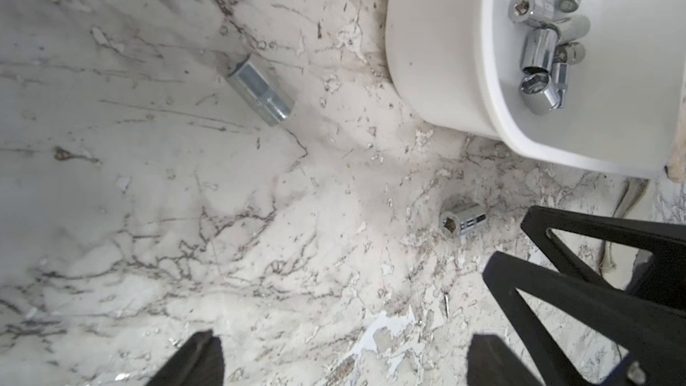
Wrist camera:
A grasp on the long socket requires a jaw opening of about 0.6 inches.
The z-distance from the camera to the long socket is 5.3 inches.
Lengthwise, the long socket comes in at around 1.0 inches.
